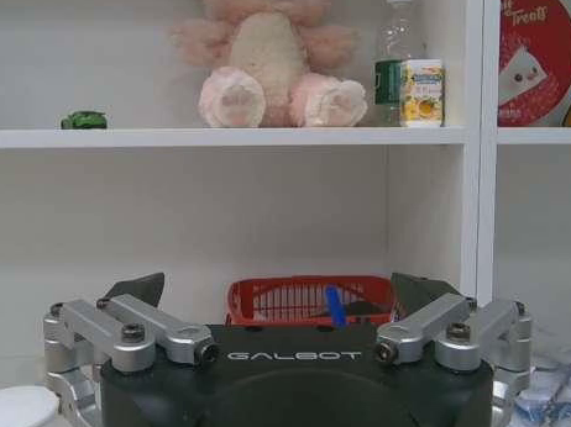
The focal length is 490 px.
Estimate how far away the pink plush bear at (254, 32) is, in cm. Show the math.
True span ≈ 23.9 cm
Endpoints: (173, 32), (355, 32)
Span in the image = 355 - 173 = 182 px
Distance = focal length · true span / span in the image = 490 · 23.9 / 182 = 64.3 cm
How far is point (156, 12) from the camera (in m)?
0.730
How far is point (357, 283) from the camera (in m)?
0.770
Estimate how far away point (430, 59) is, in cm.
56.8
